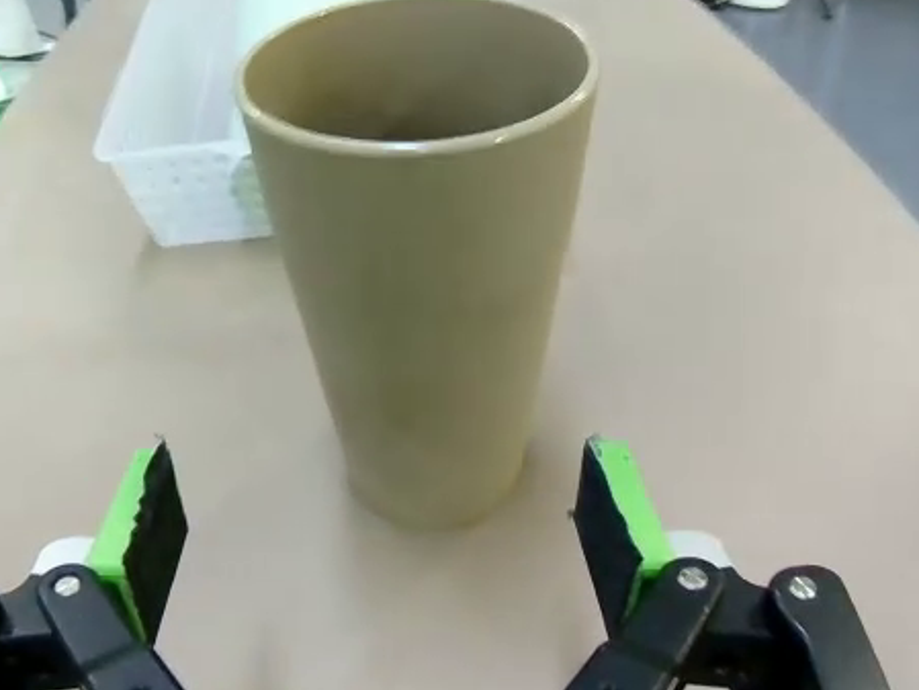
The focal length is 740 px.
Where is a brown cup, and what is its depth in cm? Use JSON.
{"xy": [375, 87], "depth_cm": 20.9}
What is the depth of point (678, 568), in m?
0.102
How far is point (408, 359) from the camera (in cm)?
18.0
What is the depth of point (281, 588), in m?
0.233
